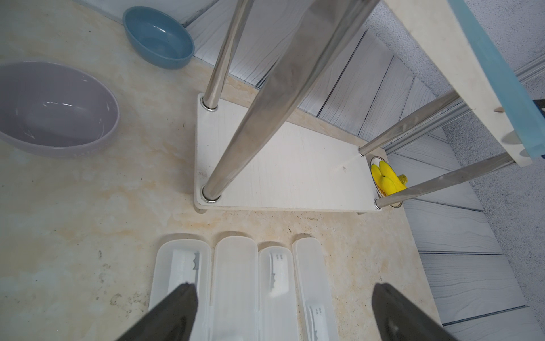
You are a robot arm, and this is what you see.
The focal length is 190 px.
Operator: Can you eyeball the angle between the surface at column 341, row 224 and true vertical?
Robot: Around 90°.
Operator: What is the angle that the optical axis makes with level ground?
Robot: Around 48°.
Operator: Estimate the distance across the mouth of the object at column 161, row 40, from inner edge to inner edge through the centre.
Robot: Around 105 mm.
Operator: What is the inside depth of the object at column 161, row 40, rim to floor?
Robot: Around 35 mm.
